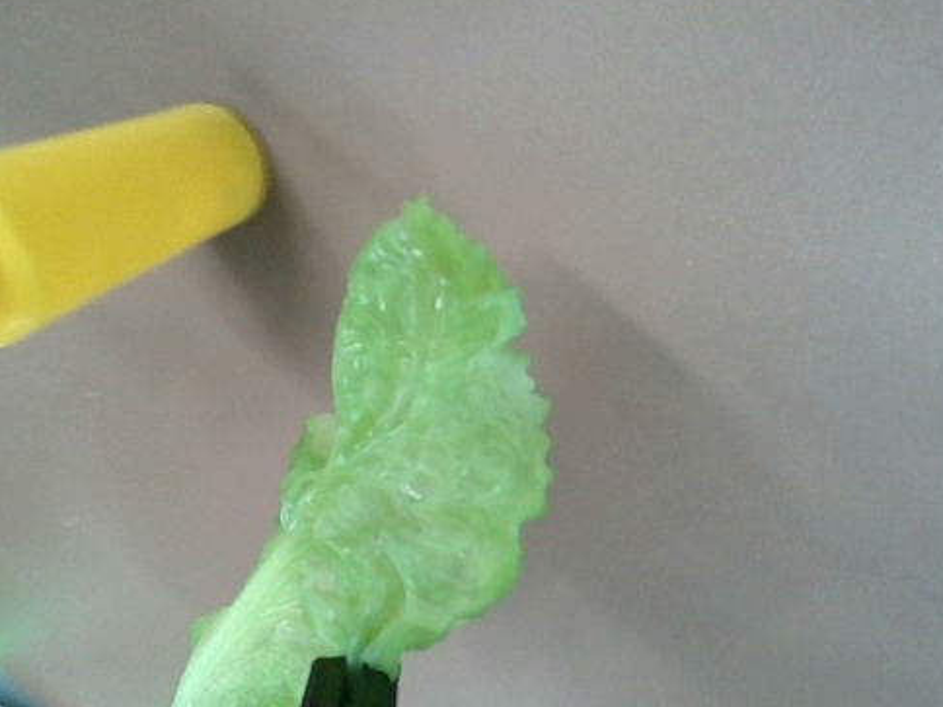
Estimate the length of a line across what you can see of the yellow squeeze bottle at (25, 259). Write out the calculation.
Real span ≈ 4.6 cm
Endpoints: (1, 151), (40, 325)
Span in pixels = √((40 - 1)² + (325 - 151)²) = 178 px
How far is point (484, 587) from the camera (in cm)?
14.4
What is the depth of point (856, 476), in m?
0.263
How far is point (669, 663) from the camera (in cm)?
32.6
